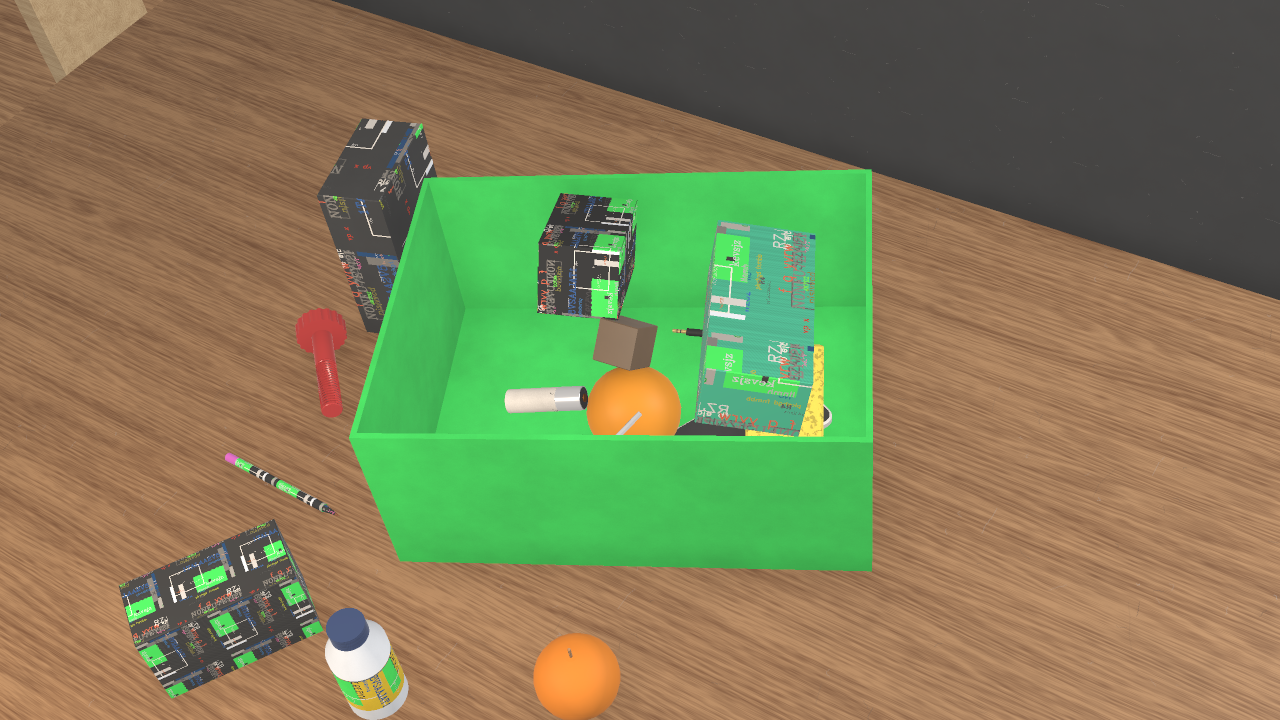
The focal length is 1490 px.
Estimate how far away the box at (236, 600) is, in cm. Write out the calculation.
True size ≈ 13.6 cm
Endpoints: (135, 646), (300, 572)
Size in pixels = sqrt((300 - 135)^2 + (646 - 572)^2) = 181 px
Distance from the camera = focal length * true size / size in pixels = 1490 * 13.6 / 181 = 112.0 cm
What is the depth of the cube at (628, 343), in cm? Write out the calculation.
True size ≈ 4.9 cm
Endpoints: (597, 337), (653, 348)
Size in pixels = sqrt((653 - 597)^2 + (348 - 337)^2) = 57 px
Distance from the camera = focal length * true size / size in pixels = 1490 * 4.9 / 57 = 128.1 cm
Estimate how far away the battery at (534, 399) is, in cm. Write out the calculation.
True size ≈ 7.4 cm
Endpoints: (505, 401), (587, 397)
Size in pixels = sqrt((587 - 505)^2 + (401 - 397)^2) = 82 px
Distance from the camera = focal length * true size / size in pixels = 1490 * 7.4 / 82 = 134.5 cm
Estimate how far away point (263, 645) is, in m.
1.214
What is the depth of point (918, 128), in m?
1.462
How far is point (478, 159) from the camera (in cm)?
161.8
